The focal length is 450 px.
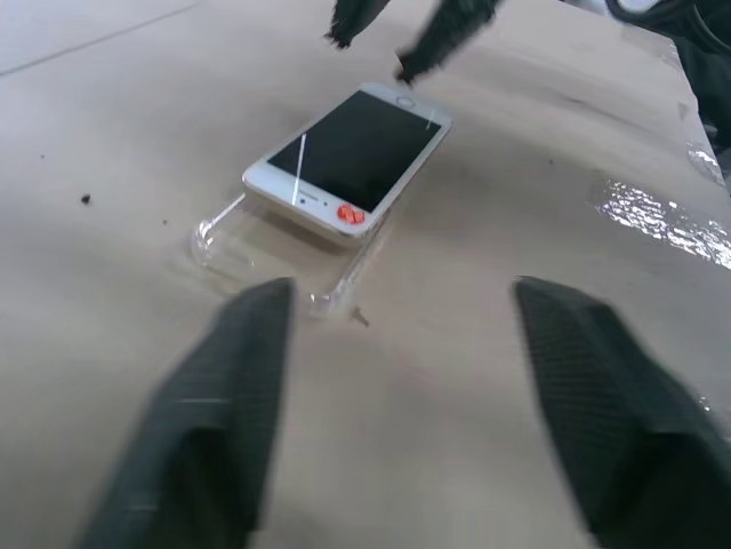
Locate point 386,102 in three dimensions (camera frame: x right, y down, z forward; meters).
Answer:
(0.011, -0.092, 0.239)

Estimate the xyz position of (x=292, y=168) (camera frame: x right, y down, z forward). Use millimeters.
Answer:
(-29, -43, 182)

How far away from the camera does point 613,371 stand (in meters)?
0.066

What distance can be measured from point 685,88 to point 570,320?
0.492 m

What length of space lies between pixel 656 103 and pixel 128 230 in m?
0.423

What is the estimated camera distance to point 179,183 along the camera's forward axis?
0.610ft

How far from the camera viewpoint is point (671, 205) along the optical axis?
26.6 cm

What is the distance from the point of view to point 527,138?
0.921 ft

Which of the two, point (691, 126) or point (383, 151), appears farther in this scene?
point (691, 126)

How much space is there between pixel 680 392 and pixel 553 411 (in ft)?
0.076

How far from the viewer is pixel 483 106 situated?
29.8 cm

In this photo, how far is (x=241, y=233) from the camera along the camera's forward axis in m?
0.175

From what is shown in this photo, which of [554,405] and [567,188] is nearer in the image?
[554,405]

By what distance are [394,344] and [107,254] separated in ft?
0.337

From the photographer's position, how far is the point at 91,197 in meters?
0.170

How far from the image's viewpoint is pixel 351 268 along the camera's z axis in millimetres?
175

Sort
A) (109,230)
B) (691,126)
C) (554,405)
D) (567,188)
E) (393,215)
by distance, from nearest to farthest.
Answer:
(554,405) → (109,230) → (393,215) → (567,188) → (691,126)

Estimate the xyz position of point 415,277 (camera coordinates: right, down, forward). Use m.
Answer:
(0.019, 0.000, 0.179)

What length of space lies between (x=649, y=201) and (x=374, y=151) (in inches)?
6.81

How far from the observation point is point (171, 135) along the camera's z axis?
0.675ft

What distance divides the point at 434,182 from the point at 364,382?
0.405 feet

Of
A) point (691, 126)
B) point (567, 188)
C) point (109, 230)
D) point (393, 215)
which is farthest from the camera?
point (691, 126)
